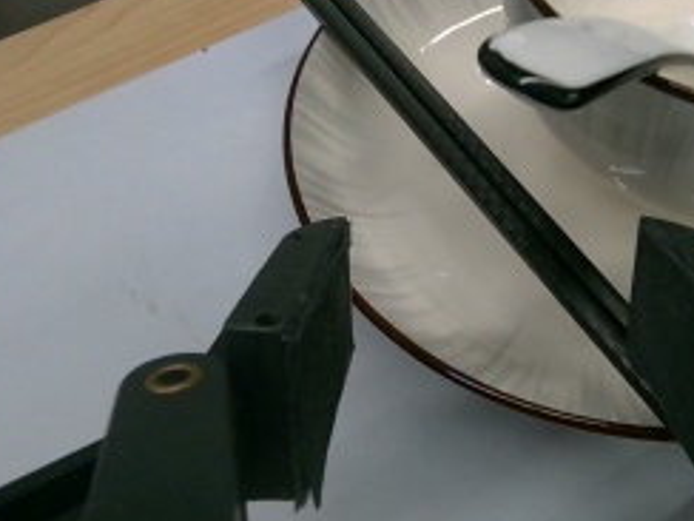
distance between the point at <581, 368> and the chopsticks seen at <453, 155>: 2.2 in
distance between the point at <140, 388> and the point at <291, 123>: 4.1 in
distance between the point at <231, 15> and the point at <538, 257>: 8.6 in
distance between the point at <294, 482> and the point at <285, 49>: 7.3 in
